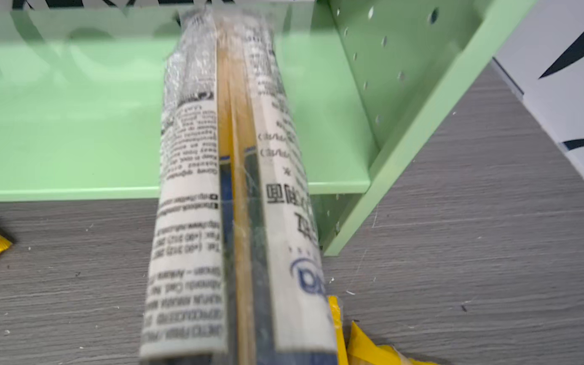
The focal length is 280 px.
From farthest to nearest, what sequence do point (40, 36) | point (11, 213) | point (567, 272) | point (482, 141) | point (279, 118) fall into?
point (482, 141) > point (567, 272) > point (11, 213) > point (40, 36) > point (279, 118)

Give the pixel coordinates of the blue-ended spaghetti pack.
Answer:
[232,187]

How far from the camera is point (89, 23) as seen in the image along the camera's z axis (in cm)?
22.3

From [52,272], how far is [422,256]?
352 mm

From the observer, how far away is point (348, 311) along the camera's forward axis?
0.259 meters

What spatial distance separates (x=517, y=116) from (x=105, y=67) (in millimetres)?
476

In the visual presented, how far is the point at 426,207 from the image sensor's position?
327 millimetres

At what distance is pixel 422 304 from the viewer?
272 millimetres

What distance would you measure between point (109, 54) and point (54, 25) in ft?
0.244

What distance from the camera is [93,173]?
0.152 m

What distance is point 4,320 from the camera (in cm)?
20.5

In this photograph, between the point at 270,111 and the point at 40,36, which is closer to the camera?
the point at 270,111

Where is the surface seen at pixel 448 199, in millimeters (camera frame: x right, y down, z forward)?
(160, 17, 336)

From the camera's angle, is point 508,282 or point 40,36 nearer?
point 40,36

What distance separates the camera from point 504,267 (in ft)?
0.996

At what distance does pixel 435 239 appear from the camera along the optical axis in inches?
12.13

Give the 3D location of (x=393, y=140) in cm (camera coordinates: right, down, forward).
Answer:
(4.8, -1.9, 15.2)

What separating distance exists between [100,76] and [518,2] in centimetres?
23.2
